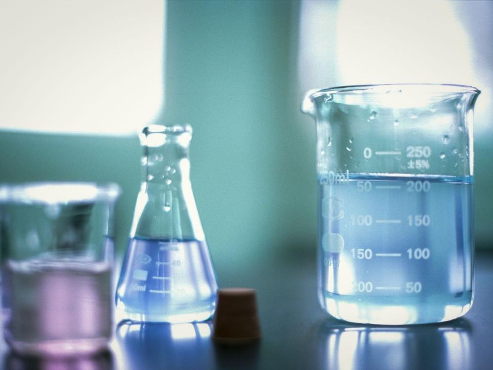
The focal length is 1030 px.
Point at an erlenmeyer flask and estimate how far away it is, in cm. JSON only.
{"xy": [166, 239], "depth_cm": 43.7}
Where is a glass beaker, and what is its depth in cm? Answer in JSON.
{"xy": [394, 202], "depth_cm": 42.3}
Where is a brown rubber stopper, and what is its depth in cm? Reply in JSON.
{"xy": [236, 315], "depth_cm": 41.1}
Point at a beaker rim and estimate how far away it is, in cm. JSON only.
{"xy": [399, 88], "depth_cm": 42.6}
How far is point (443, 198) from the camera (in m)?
0.427
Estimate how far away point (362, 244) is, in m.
0.425
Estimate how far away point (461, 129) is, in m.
0.437
